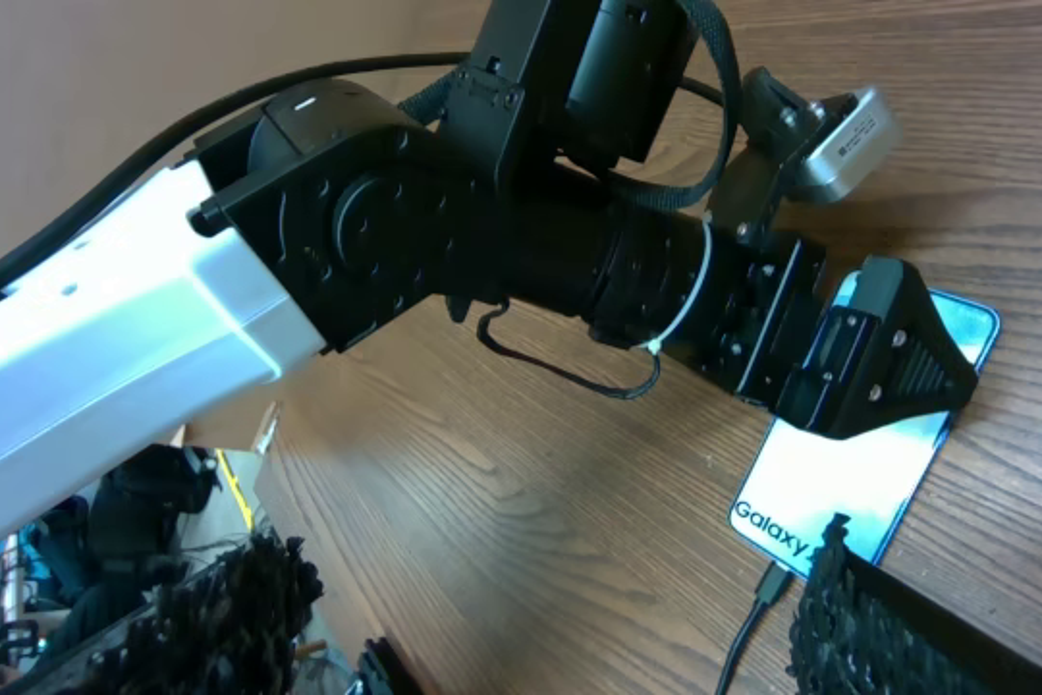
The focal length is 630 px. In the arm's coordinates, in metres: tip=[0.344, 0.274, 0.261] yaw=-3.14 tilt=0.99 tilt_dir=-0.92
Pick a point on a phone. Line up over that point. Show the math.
Phone: at (819, 475)
Spot straight below the gripper: (961, 556)
Offset right in the picture ≈ -0.059 m
Offset up in the picture ≈ 0.039 m
Picture right, in the arm's axes = (cos(yaw), sin(yaw)) = (cos(-3.14), sin(-3.14)) = (-1.000, -0.002)
Picture up, in the arm's axes = (-sin(yaw), cos(yaw)) = (0.002, -1.000)
Move = offset right · picture right + offset up · picture up = -0.059 · (-1.000, -0.002) + 0.039 · (0.002, -1.000) = (0.059, -0.039) m
Target = tip + move = (0.344, 0.274) + (0.059, -0.039) = (0.403, 0.235) m
Length of the move = √(0.059² + (-0.039)²) = 0.071 m
Lined up before the move (within 0.02 m)? 0.071 ≥ 0.02, so no
